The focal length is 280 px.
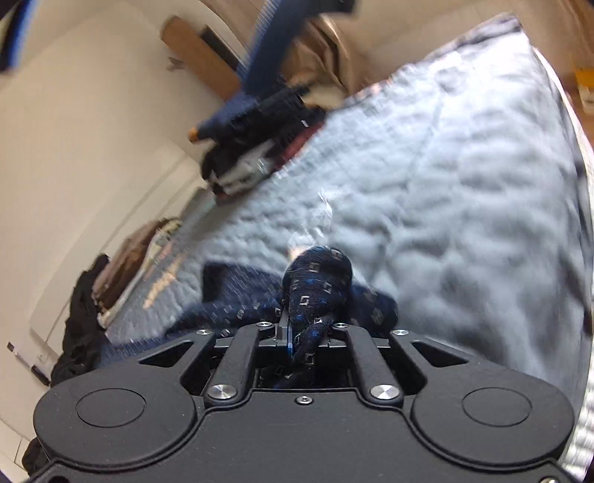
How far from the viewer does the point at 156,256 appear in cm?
128.9

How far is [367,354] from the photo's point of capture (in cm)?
8.1

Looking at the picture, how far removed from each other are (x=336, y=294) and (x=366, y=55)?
1.439 m

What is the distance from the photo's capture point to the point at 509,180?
5.38 inches

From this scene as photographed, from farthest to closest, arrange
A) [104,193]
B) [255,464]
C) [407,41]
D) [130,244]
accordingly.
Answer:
[104,193] > [130,244] > [407,41] > [255,464]

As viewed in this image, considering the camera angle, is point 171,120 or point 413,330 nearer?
point 413,330

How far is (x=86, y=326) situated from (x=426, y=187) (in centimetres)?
153.6

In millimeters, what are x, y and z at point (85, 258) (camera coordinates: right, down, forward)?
(-1419, 86, 1396)

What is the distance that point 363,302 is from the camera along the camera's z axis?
137 mm

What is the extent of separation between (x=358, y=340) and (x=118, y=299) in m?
1.456

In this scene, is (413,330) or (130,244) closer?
(413,330)

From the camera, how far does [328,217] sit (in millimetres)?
299

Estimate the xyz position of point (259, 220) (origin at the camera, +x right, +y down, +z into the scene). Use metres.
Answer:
(-0.074, -0.043, 0.469)

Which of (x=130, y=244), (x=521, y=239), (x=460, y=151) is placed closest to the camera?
(x=521, y=239)

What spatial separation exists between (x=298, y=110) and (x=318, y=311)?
2.209ft

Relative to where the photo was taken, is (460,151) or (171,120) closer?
(460,151)

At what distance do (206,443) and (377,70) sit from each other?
1.522 meters

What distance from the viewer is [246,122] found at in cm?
59.5

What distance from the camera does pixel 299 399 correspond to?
6.1cm

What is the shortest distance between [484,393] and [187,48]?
7.821 ft

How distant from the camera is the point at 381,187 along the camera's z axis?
257 millimetres

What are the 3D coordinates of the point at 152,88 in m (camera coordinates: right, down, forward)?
(-1.177, -1.220, 1.674)

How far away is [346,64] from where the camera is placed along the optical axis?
3.682 feet
